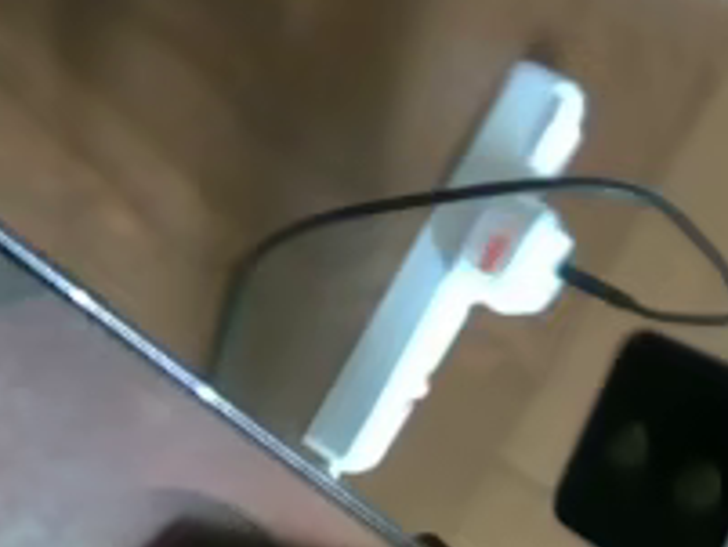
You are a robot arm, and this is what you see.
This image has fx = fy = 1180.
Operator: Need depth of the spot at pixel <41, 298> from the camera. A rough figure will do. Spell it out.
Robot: thirteen centimetres
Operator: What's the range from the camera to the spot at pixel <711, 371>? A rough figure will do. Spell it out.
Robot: twenty centimetres
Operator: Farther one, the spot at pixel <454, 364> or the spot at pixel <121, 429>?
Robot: the spot at pixel <454, 364>
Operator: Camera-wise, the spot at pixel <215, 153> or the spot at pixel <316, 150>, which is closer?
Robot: the spot at pixel <215, 153>
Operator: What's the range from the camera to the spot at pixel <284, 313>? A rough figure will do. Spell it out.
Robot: forty-six centimetres
